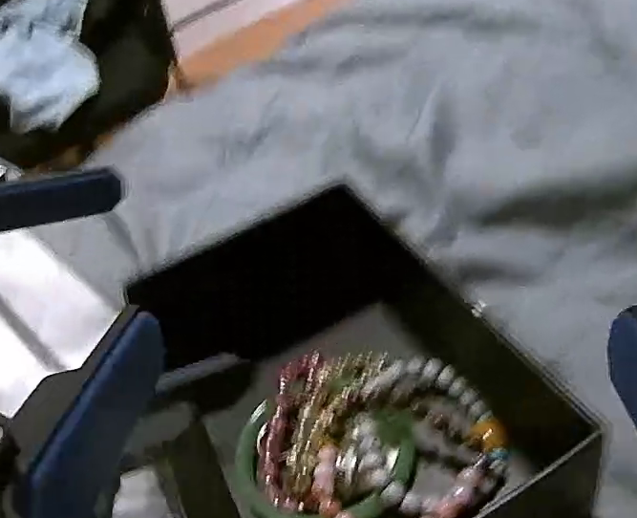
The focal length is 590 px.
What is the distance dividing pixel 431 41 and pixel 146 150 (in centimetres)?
23.2

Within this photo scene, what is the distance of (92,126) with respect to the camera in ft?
3.063

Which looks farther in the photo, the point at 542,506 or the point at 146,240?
the point at 146,240

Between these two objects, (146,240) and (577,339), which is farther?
(146,240)

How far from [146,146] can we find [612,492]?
1.196 ft

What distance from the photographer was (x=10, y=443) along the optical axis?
7.6 cm

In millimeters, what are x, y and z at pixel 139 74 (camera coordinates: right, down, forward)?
(-324, -316, 980)

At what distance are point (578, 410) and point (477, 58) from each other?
0.301 metres

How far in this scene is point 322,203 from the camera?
0.913ft

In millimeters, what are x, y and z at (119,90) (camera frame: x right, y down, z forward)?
(-349, -277, 948)

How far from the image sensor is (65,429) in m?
0.083

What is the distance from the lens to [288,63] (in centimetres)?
47.8

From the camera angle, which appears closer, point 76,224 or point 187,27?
point 76,224

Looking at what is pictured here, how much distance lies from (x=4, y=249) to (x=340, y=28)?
33.6 cm

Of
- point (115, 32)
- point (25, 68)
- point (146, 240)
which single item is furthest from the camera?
point (115, 32)

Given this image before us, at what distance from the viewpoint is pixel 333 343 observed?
11.60 inches

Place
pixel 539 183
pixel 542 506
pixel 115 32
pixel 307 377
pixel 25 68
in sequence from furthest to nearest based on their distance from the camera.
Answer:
pixel 115 32 > pixel 25 68 > pixel 539 183 > pixel 307 377 > pixel 542 506

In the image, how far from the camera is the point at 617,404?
0.206m

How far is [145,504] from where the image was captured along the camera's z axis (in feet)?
0.729

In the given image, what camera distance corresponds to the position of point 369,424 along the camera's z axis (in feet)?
0.742

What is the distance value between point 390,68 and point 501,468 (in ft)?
1.004

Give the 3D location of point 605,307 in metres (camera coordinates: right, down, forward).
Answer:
(0.123, 0.025, 0.235)

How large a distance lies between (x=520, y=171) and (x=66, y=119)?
0.824 m
